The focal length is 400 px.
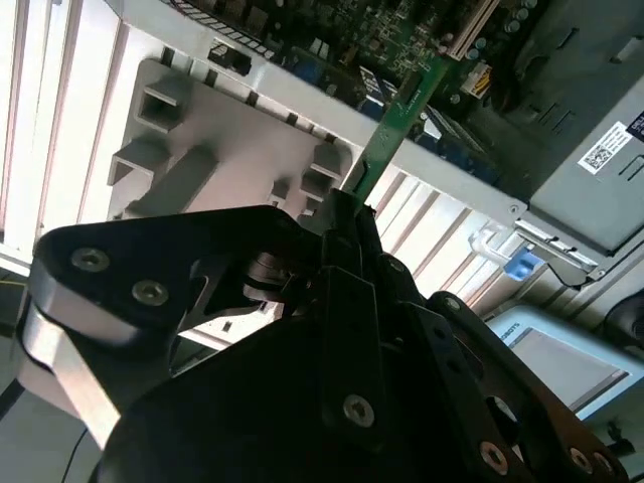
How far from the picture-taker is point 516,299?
17.75 inches

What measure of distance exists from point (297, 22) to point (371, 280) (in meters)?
0.26

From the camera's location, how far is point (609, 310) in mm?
467

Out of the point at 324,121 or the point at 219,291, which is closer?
the point at 219,291

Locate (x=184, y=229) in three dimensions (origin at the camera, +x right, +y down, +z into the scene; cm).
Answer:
(-3.2, -0.2, 9.5)

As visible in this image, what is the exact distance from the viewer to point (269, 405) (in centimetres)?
6.7

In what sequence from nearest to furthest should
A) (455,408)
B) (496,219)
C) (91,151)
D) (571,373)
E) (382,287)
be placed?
(455,408) < (382,287) < (496,219) < (91,151) < (571,373)

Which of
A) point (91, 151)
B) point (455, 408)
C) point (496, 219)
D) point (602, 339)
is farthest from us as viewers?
point (602, 339)

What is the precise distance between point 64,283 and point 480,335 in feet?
0.34

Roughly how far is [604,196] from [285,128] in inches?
9.96

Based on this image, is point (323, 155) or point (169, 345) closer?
point (169, 345)

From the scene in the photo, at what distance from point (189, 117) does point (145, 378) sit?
13.14 inches

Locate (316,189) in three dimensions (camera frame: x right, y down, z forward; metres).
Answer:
(-0.004, -0.044, 0.362)

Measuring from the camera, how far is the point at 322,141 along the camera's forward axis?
1.224 ft

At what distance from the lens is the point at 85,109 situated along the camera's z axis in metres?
0.37

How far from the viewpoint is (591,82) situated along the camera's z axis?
0.22 metres

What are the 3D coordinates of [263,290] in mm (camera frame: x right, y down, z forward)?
(-16, 15, 112)

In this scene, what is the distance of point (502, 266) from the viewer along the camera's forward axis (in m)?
0.28

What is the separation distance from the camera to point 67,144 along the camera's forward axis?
389 millimetres

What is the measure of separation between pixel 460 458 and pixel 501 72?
28.4cm

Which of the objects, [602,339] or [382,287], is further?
[602,339]

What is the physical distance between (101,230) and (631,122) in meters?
0.24

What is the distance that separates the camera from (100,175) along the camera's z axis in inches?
15.95
